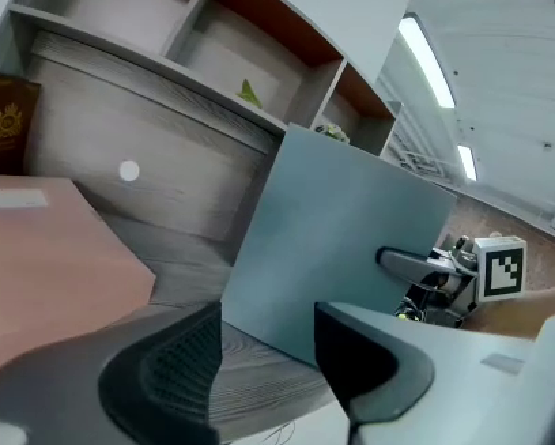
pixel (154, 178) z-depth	42.4 centimetres
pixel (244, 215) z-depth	53.0 centimetres
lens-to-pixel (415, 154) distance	397.2 centimetres
